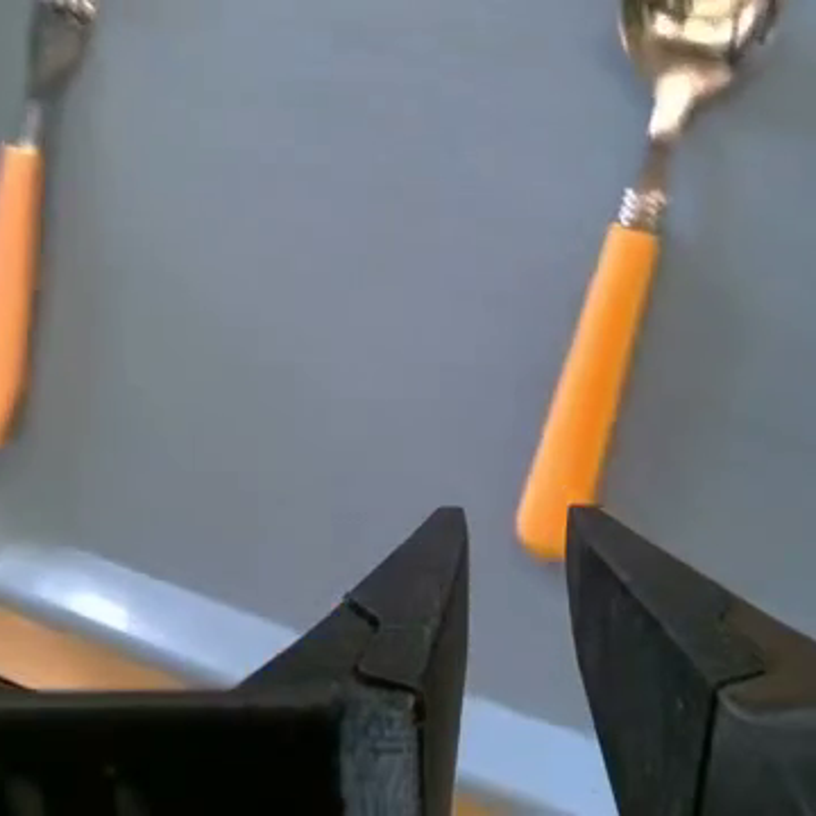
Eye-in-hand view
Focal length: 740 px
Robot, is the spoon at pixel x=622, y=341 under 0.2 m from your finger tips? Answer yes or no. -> yes
